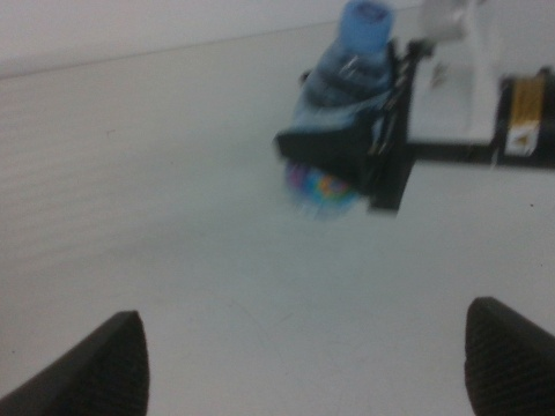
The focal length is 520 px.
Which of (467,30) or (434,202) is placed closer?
(467,30)

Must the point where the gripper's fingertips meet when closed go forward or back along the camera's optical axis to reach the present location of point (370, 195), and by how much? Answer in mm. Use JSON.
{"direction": "forward", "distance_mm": 213}

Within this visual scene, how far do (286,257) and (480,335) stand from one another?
0.337m

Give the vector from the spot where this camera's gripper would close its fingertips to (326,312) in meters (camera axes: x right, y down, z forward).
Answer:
(0.030, 0.053, 0.290)

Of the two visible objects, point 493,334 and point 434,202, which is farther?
point 434,202

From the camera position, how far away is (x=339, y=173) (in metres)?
0.342

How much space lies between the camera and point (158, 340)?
0.391m

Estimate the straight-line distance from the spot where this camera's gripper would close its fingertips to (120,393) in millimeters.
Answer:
43

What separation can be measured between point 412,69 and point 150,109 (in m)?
0.339

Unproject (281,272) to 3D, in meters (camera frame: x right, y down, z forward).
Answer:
(0.003, 0.053, 0.433)

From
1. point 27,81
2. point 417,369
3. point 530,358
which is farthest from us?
point 27,81

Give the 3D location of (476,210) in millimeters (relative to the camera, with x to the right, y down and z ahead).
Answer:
(186, 3, 482)

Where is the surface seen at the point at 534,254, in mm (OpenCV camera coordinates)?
(225, 41, 451)

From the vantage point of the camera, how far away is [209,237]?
1.491 feet

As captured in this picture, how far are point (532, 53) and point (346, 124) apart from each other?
45.5 cm

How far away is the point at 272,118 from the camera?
0.558m

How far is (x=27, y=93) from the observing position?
57.0 cm

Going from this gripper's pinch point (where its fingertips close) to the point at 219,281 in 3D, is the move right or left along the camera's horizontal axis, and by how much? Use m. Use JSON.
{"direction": "left", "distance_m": 0.056}

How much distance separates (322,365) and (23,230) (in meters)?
0.275

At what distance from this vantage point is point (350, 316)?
0.407 metres

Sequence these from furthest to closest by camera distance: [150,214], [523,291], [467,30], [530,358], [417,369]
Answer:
[150,214]
[523,291]
[417,369]
[467,30]
[530,358]

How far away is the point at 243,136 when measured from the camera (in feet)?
1.766

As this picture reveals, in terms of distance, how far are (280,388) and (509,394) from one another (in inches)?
11.41

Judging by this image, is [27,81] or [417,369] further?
[27,81]

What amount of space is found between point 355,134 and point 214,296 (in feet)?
0.587

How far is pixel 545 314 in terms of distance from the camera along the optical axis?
1.350 ft

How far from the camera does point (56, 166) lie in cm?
50.3
